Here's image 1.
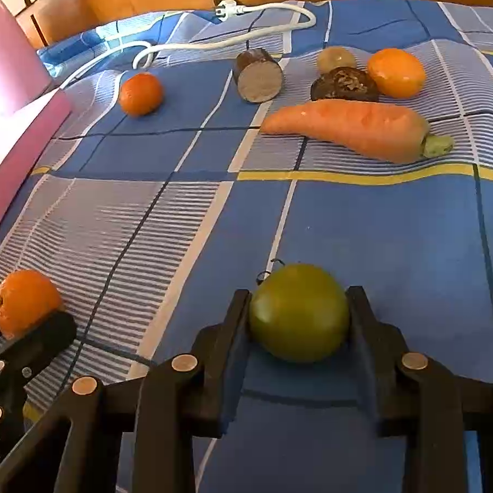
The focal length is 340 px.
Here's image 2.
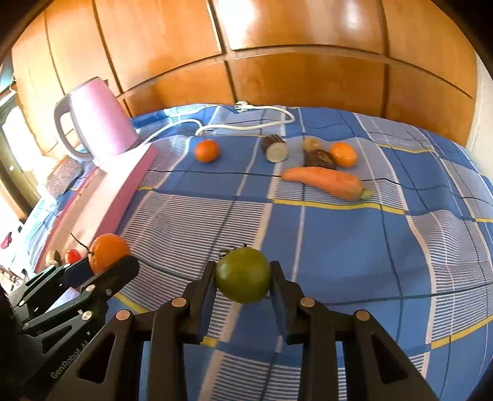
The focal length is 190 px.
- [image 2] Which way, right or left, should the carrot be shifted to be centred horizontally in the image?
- Left
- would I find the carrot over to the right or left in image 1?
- Right
